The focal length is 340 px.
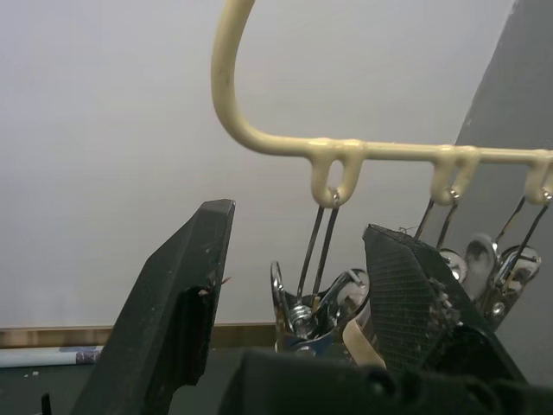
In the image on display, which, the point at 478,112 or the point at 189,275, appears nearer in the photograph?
the point at 189,275

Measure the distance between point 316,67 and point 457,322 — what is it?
64.7cm

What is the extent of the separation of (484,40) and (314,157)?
30.07 inches

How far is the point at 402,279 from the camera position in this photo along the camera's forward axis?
0.08 metres

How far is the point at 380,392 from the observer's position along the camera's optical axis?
51 mm

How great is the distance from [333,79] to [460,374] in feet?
2.17

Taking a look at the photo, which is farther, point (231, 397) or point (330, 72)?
point (330, 72)

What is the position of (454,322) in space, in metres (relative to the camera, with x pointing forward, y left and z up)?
(0.066, -0.036, -0.023)

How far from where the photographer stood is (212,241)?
3.02 inches

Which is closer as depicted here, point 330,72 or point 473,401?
point 473,401

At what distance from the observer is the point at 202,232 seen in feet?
0.27

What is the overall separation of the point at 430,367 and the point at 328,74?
657 mm

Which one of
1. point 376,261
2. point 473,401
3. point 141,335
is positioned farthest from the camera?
point 376,261

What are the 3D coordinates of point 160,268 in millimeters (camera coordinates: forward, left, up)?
(75, 25, -14)

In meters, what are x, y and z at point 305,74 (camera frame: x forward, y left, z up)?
(0.646, -0.058, 0.252)

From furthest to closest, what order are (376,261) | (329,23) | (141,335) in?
1. (329,23)
2. (376,261)
3. (141,335)

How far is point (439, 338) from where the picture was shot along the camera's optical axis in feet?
0.22

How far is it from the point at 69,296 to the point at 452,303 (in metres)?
0.90

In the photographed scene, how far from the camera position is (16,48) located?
54.7 centimetres

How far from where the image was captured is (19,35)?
1.770 feet

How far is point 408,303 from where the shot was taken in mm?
79

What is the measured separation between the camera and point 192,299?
7.0cm
